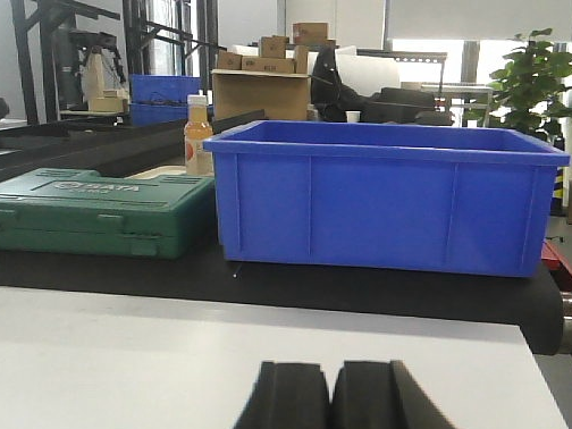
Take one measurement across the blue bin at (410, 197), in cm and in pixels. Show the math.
Physical size ≈ 44.4 cm
Opposite edges: (216, 186), (550, 205)
Size in the image = √((550 − 216)² + (205 − 186)²) = 335 px
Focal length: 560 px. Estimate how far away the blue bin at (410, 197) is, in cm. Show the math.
Distance from the camera = focal length × physical size ÷ size in the image = 560 × 44.4 ÷ 335 = 74.2 cm
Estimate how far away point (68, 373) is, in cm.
58.0
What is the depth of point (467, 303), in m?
0.74
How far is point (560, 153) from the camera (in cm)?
70.1
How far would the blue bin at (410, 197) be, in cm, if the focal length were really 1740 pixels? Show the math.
Distance from the camera = focal length × physical size ÷ size in the image = 1740 × 44.4 ÷ 335 = 230.6 cm
